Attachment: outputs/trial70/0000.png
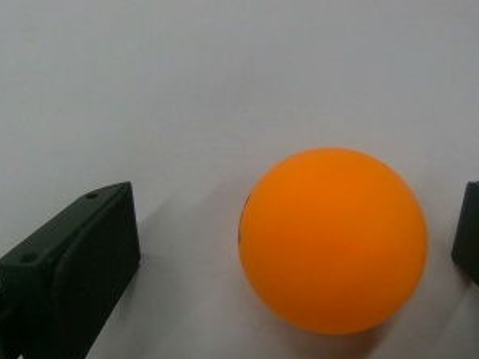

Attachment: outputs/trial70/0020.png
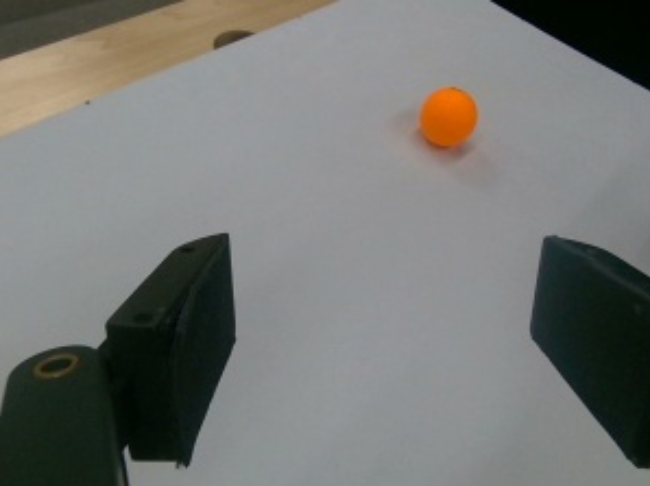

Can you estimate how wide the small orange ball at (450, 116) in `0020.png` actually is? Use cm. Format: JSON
{"result_cm": 3.6}
